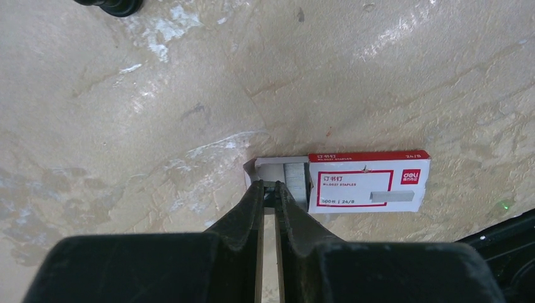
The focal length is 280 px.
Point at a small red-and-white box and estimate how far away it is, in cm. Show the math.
Position in the image: (364, 182)
Opposite edges: (311, 182), (426, 181)
Size in pixels = √((426 - 311)² + (182 - 181)²) = 115 px
True size ≈ 6.7 cm
Depth = focal length × true size / size in pixels = 280 × 6.7 / 115 = 16.3 cm
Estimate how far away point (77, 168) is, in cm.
17.1
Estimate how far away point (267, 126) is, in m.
0.155
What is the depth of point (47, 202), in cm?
18.7
